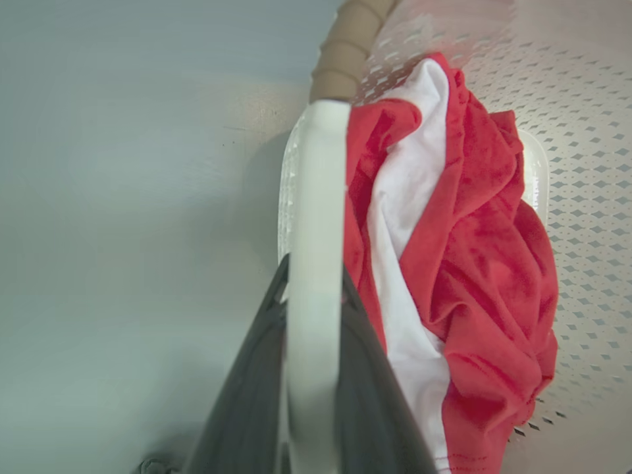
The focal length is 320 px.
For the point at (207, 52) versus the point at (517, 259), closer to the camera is the point at (517, 259).
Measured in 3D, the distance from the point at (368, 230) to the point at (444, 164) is fifty-four millimetres.
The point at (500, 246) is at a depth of one hundred sixty-eight millimetres.
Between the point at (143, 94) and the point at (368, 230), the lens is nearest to the point at (368, 230).
